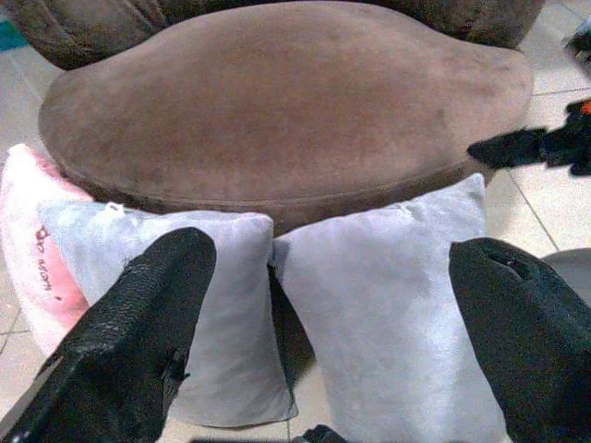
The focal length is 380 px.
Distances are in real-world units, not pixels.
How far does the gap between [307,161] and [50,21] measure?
0.489 meters

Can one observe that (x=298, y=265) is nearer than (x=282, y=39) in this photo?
Yes

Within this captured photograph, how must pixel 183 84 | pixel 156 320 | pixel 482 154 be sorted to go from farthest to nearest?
pixel 183 84 > pixel 482 154 > pixel 156 320

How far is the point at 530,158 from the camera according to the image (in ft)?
1.219

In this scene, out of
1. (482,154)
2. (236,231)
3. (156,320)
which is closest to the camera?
(156,320)

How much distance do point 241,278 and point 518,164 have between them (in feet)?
1.003

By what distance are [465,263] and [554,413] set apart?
0.037 m

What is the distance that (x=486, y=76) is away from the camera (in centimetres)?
51.3

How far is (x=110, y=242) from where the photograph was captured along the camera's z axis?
0.374 meters

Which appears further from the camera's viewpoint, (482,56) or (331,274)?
(482,56)

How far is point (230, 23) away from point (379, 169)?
1.207 feet

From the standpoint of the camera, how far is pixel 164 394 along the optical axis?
7.2 centimetres

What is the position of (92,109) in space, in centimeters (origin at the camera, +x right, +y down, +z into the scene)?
(-27.5, -14.9, 50.1)

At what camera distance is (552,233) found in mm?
784

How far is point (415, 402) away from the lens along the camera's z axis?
45.9 centimetres

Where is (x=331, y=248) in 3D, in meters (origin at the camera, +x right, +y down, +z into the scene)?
(0.036, 0.030, 0.410)

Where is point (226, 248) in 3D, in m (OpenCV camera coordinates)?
(-0.069, 0.027, 0.361)

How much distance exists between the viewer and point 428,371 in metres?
0.445

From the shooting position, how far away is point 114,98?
1.637ft

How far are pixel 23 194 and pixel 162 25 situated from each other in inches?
15.75

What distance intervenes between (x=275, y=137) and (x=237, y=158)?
0.160 feet

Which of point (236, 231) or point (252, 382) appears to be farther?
point (252, 382)

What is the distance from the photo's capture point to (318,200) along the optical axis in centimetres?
43.8
